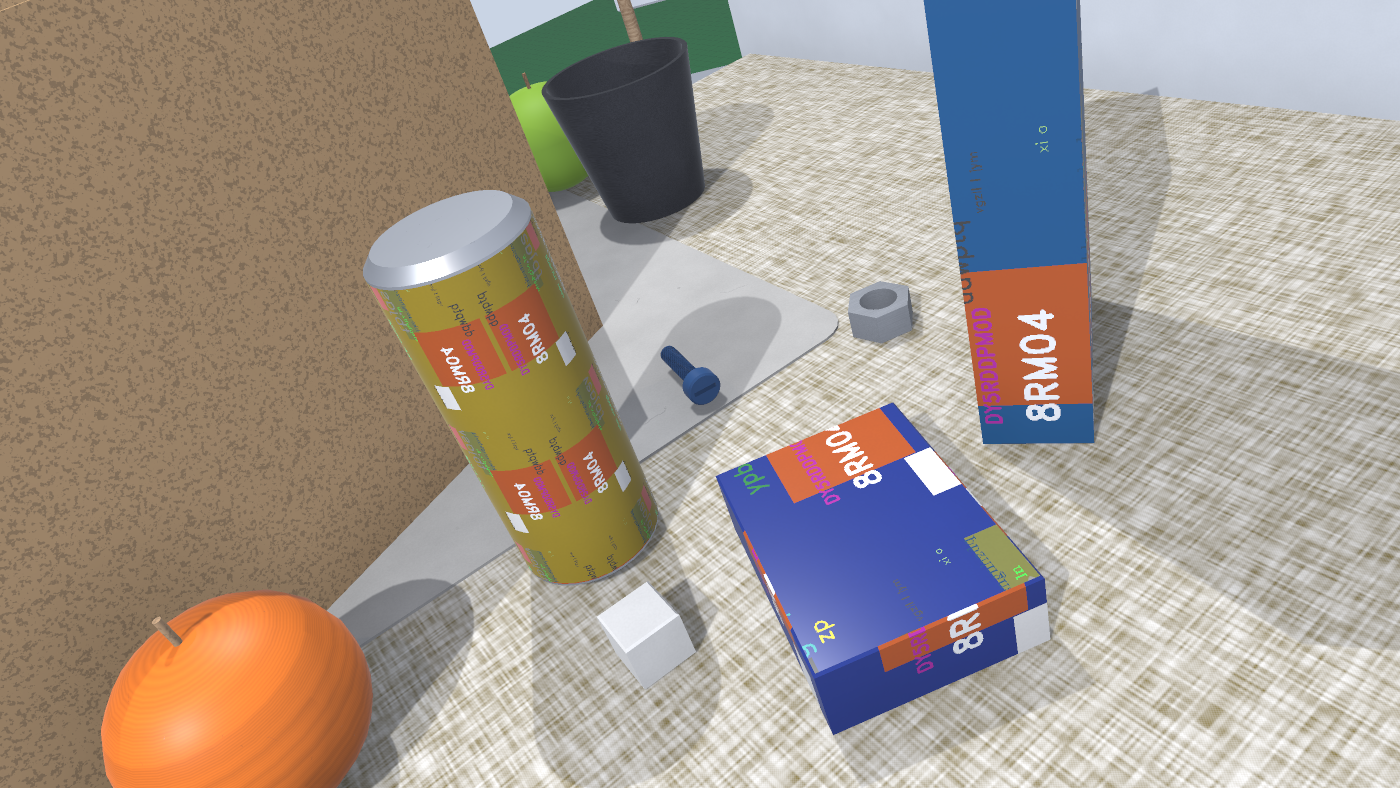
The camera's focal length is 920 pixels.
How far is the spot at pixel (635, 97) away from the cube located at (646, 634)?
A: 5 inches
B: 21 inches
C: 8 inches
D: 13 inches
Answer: D
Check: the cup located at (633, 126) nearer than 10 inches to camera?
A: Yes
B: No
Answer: B
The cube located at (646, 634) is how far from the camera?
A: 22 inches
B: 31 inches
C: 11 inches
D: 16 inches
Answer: C
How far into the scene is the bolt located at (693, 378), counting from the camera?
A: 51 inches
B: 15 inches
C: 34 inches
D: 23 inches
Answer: B
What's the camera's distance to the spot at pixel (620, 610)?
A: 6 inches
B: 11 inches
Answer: B
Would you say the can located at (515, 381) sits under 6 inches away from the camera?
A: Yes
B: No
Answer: B
